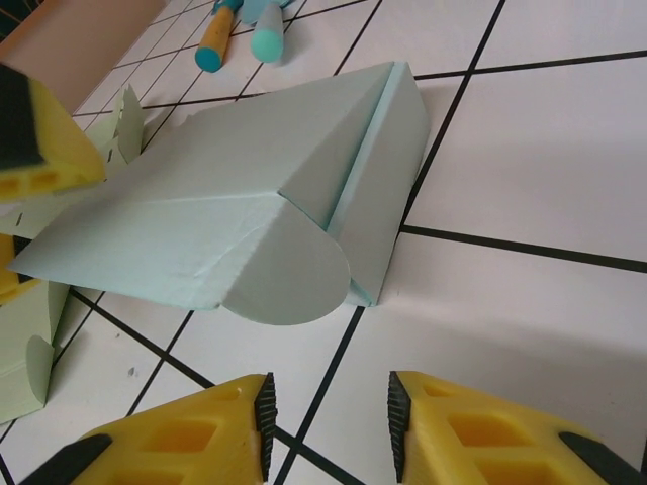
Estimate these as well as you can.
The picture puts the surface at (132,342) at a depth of 235 mm.
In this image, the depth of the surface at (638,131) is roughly 149 mm.
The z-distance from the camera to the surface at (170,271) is 119 mm.
